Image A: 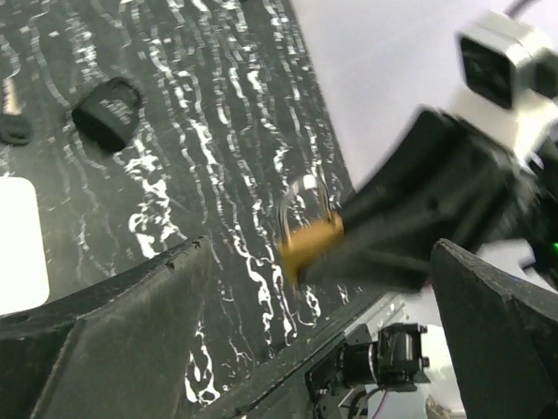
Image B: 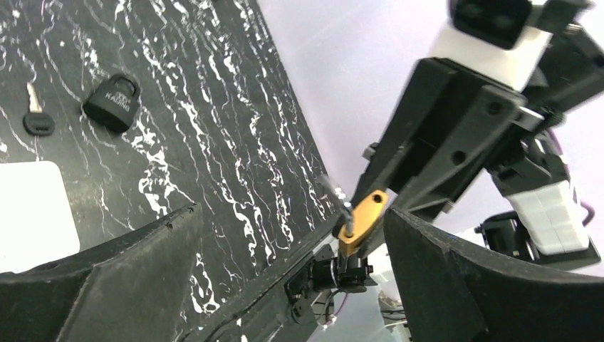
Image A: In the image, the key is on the left.
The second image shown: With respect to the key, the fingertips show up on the right side of the frame.
